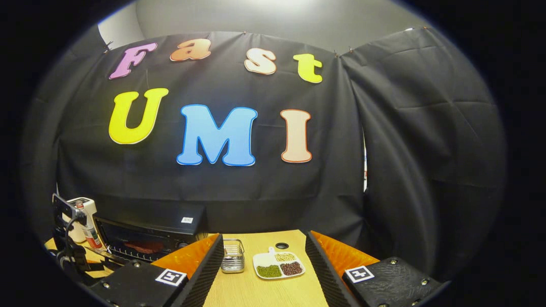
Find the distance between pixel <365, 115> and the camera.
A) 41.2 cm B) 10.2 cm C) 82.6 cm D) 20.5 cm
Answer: C) 82.6 cm
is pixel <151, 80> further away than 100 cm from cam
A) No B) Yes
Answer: A) No
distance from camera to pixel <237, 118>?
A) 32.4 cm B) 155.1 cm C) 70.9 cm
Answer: C) 70.9 cm
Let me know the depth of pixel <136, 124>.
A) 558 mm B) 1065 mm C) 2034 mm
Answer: A) 558 mm
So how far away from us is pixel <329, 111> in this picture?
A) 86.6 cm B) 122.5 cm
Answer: A) 86.6 cm
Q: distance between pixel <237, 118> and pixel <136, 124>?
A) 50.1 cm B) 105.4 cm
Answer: A) 50.1 cm
